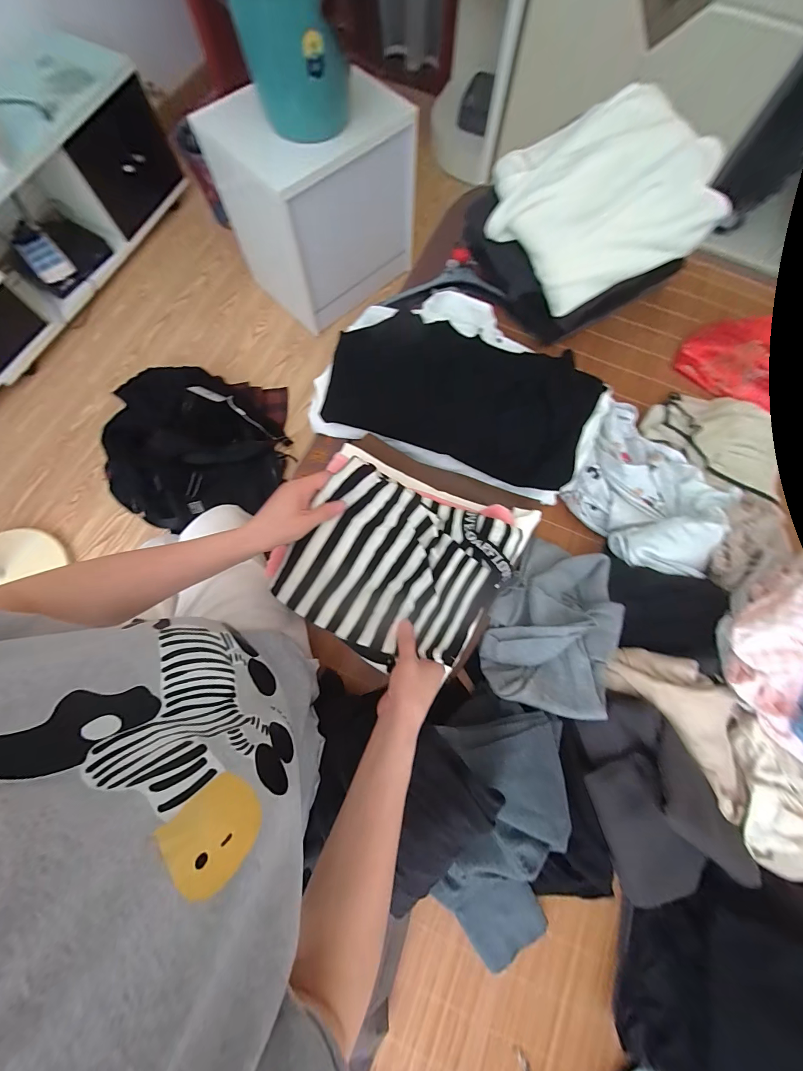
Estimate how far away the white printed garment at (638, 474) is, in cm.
61.4
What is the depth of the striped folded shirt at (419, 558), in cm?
46.4
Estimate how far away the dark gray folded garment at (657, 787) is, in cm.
45.7
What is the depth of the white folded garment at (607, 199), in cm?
63.0
